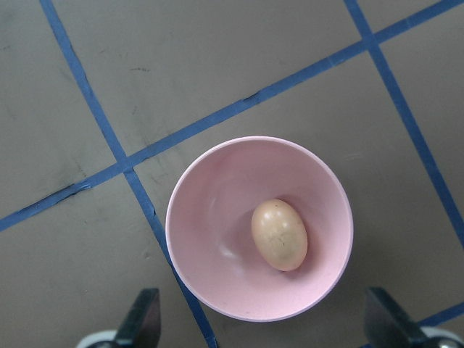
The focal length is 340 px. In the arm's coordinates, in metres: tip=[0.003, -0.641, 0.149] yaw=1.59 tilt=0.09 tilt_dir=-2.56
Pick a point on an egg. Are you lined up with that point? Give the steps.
Egg: at (279, 233)
Spot straight below the gripper: (256, 244)
Offset right in the picture ≈ 0.017 m
Offset up in the picture ≈ 0.010 m
Picture right, in the arm's axes = (cos(yaw), sin(yaw)) = (cos(1.59), sin(1.59)) = (-0.019, 1.000)
Picture up, in the arm's axes = (-sin(yaw), cos(yaw)) = (-1.000, -0.019)
Move = offset right × picture right + offset up × picture up = 0.017 × (-0.019, 1.000) + 0.010 × (-1.000, -0.019) = (-0.010, 0.017) m
Goal = tip + move = (0.003, -0.641) + (-0.010, 0.017) = (-0.007, -0.624) m
Length of the move = √((-0.010)² + 0.017²) = 0.01972 m
Lined up (within 0.02 m)? 0.01972 < 0.02, so yes
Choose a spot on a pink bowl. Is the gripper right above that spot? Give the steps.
Pink bowl: at (247, 170)
Spot straight below the gripper: (256, 244)
Offset right in the picture ≈ -0.007 m
Offset up in the picture ≈ 0.058 m
Picture right, in the arm's axes = (cos(yaw), sin(yaw)) = (cos(1.59), sin(1.59)) = (-0.019, 1.000)
Picture up, in the arm's axes = (-sin(yaw), cos(yaw)) = (-1.000, -0.019)
Move = offset right × picture right + offset up × picture up = -0.007 × (-0.019, 1.000) + 0.058 × (-1.000, -0.019) = (-0.058, -0.008) m
Goal = tip + move = (0.003, -0.641) + (-0.058, -0.008) = (-0.055, -0.649) m
Length of the move = √((-0.058)² + (-0.008)²) = 0.059 m
Lined up (within 0.02 m)? 0.059 ≥ 0.02, so no
